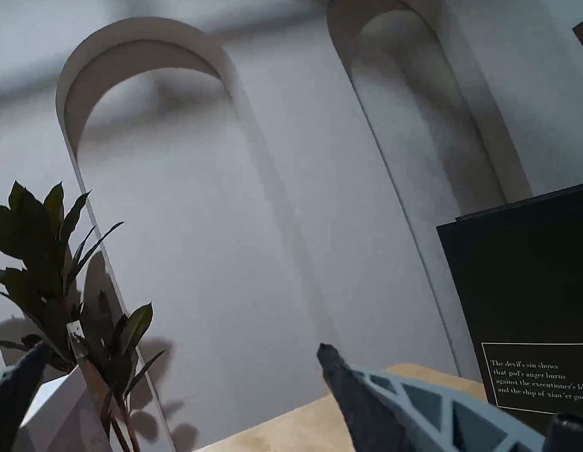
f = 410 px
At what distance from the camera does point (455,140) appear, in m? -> 2.36 metres.
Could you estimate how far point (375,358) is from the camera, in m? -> 1.81 metres.
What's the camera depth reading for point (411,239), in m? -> 1.94 metres.
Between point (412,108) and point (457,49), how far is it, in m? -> 0.43 metres.
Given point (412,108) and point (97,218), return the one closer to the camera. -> Point (97,218).
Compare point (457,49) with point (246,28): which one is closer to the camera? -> Point (246,28).
